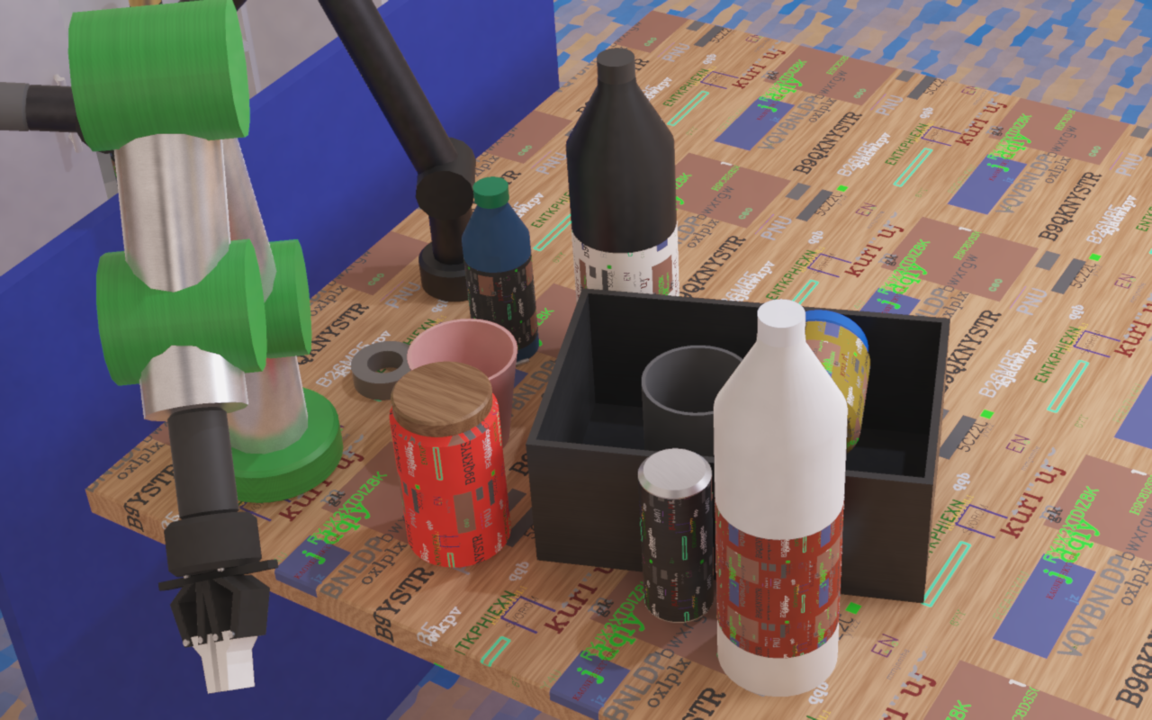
1. Which one's further back, the bottle at (500, 265) or the can at (677, 535)? Reply in plain English.
Depth comparison of the bottle at (500, 265) and the can at (677, 535): the farther is the bottle.
2. Which one's further back, point (583, 138) or point (207, 14)? Reply in plain English.
Depth comparison of point (583, 138) and point (207, 14): the farther is point (583, 138).
3. Which one's further back, point (974, 176) or point (695, 618)? Reply in plain English.
Depth comparison of point (974, 176) and point (695, 618): the farther is point (974, 176).
